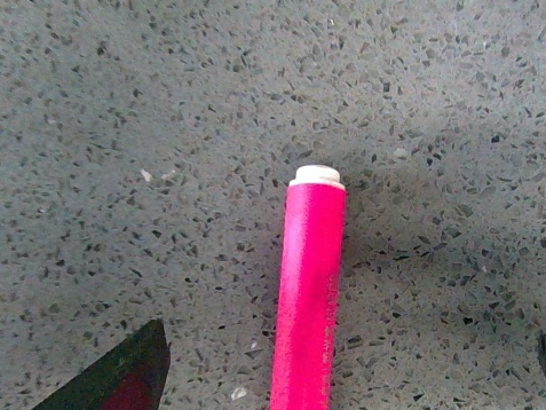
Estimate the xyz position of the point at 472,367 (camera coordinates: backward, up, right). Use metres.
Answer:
(-0.118, -0.044, 0.054)

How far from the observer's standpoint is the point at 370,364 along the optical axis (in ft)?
0.401

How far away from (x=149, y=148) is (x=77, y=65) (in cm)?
3.6

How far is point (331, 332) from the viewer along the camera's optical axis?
0.115 metres

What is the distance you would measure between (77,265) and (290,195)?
6.9 cm

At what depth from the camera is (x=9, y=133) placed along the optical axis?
15.0 centimetres

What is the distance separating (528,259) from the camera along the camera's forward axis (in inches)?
4.69

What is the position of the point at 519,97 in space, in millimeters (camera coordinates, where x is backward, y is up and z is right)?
(-126, 30, 70)

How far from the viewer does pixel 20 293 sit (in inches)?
5.58

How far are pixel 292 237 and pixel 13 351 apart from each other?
0.305ft

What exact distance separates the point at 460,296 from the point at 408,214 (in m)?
0.027

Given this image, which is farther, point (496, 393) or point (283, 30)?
point (283, 30)

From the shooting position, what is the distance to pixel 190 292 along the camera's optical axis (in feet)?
0.437

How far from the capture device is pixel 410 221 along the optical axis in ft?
0.413

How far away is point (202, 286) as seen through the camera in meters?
0.133

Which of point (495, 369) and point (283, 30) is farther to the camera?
point (283, 30)

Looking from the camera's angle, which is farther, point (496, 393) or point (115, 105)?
point (115, 105)

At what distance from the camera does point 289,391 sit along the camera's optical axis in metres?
0.112

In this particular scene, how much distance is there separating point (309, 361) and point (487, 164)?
73 millimetres

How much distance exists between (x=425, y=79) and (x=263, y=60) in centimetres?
4.8

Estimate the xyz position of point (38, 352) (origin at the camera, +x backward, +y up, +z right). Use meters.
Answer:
(-0.138, -0.044, -0.070)
